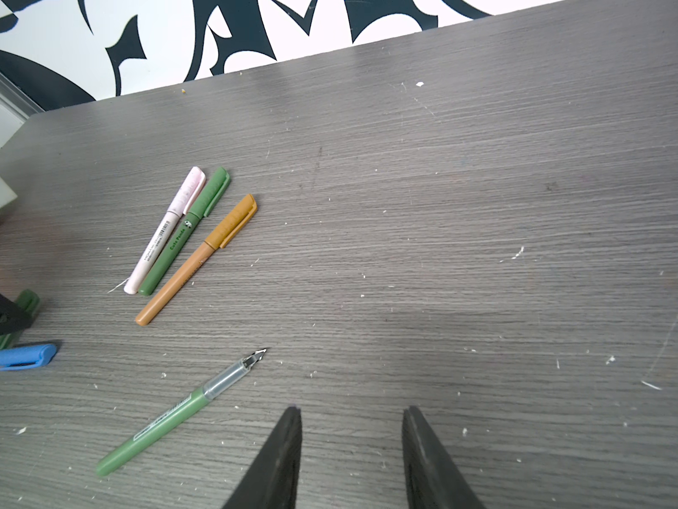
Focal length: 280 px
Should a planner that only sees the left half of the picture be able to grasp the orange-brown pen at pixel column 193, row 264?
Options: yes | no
yes
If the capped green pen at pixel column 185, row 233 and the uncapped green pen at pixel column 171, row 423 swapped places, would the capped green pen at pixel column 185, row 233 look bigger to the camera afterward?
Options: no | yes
yes
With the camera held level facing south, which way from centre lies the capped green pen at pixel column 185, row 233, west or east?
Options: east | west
east
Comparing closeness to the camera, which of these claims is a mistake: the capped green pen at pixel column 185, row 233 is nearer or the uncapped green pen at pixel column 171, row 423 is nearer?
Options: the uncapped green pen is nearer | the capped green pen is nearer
the capped green pen is nearer
